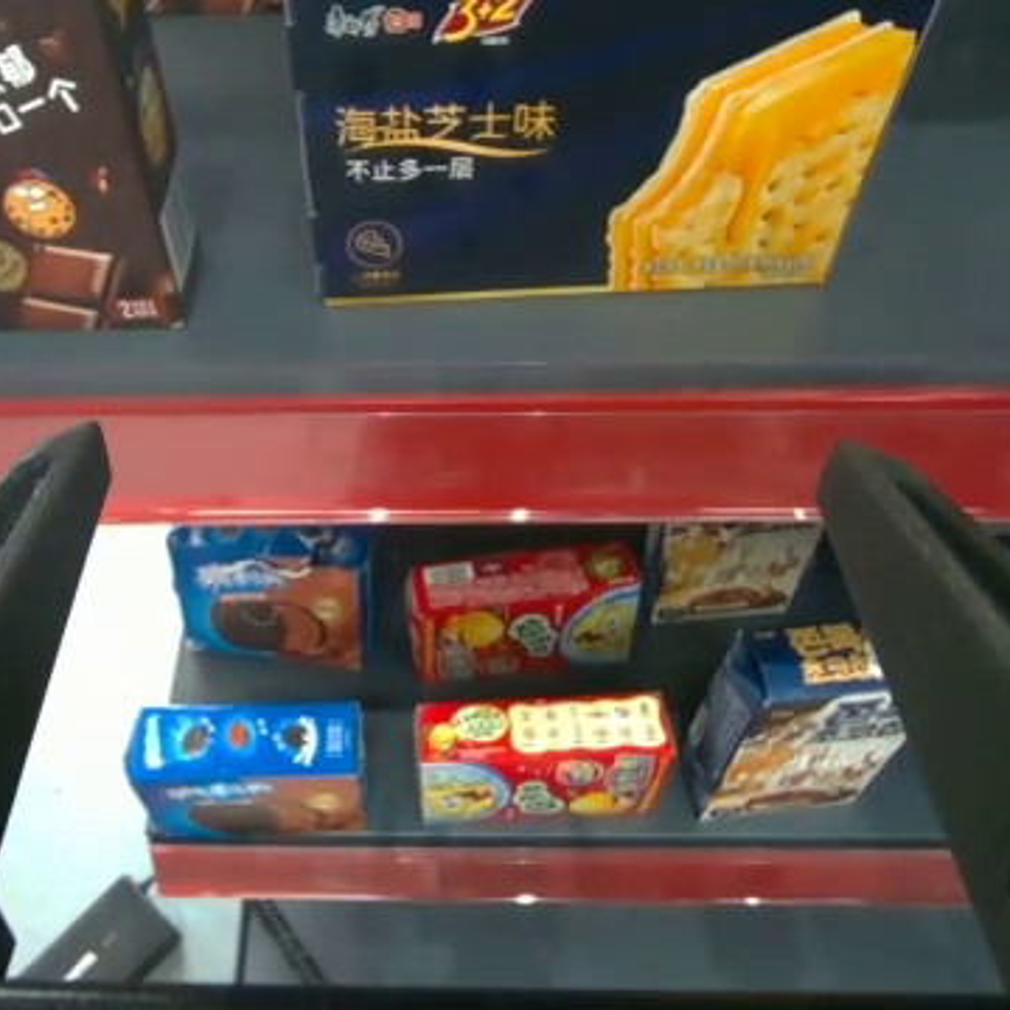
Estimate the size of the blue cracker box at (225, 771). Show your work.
Real span ≈ 12.8 cm
Edges: (130, 774), (360, 767)
Span in the image = √((360 − 130)² + (774 − 767)²) = 230 px
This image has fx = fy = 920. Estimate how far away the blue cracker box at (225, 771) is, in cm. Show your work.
Depth = focal length × real span ÷ span in the image = 920 × 12.8 ÷ 230 = 51.2 cm
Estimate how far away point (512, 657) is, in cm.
60.0
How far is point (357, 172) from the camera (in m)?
0.237
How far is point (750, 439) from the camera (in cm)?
25.8
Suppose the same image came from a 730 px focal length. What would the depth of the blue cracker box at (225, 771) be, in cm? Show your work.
Depth = focal length × real span ÷ span in the image = 730 × 12.8 ÷ 230 = 40.6 cm
